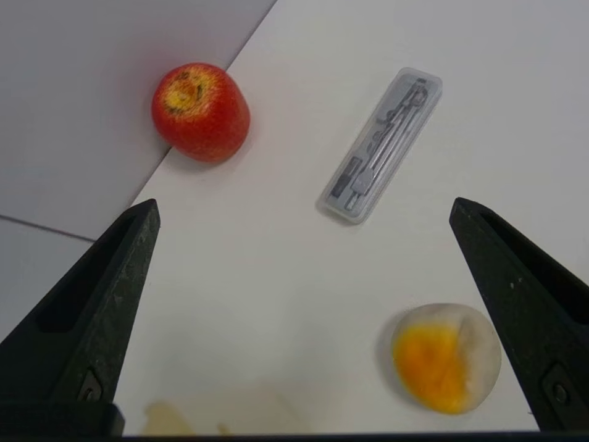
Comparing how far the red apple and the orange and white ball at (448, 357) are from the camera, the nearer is the orange and white ball.
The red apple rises seventy-four millimetres from the work surface.
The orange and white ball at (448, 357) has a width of sixty millimetres.
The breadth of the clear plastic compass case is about thirty-eight millimetres.
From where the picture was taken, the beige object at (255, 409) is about three hundred millimetres away.
